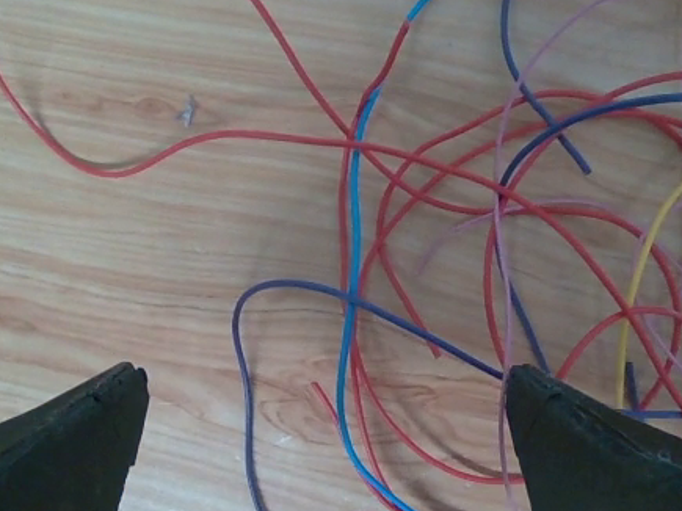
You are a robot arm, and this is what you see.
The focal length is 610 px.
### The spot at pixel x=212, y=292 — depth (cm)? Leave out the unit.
19.0

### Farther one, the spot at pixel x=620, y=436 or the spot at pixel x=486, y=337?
spot at pixel x=486, y=337

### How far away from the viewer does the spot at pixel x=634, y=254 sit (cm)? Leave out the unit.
17.7

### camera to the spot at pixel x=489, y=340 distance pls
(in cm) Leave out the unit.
18.1

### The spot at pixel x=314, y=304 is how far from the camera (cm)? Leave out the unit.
18.7

